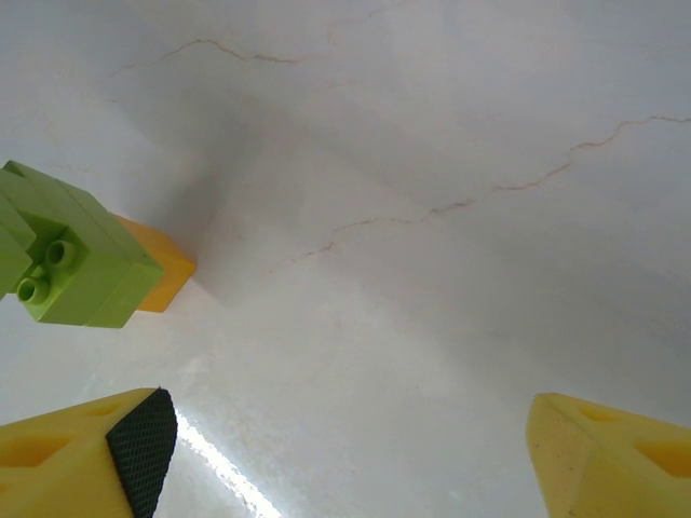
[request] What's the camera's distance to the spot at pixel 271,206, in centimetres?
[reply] 21.5 cm.
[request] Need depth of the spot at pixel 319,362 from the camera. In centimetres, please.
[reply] 19.1 cm.
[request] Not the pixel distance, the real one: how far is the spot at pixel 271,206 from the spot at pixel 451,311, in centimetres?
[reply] 10.2 cm.
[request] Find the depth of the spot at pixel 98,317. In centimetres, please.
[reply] 16.7 cm.
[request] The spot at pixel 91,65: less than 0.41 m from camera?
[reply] Yep.
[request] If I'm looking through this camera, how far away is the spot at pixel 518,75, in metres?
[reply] 0.192 m.
